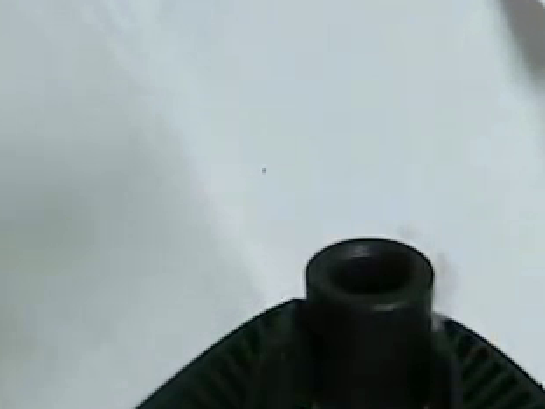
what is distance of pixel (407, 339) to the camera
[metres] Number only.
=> 0.121
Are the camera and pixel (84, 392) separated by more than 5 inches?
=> yes
